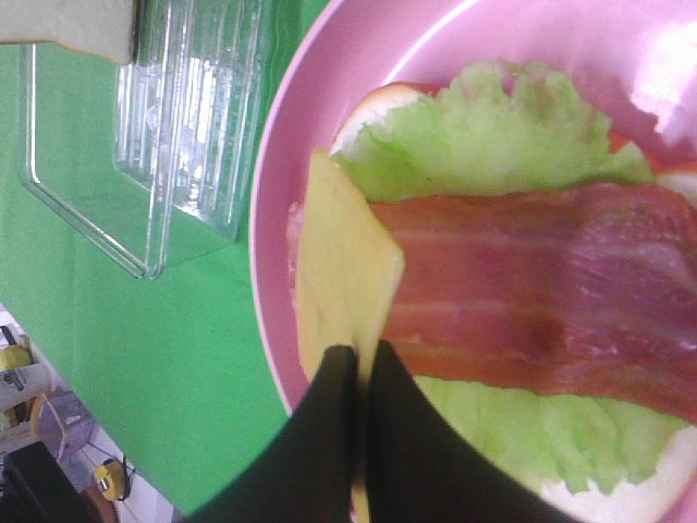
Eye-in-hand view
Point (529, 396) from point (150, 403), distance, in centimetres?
27.5 centimetres
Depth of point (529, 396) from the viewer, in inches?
5.8 inches
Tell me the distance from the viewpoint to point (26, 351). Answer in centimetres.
108.8 centimetres
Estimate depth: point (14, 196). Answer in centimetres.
44.4 centimetres
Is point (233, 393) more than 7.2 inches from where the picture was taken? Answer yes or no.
yes
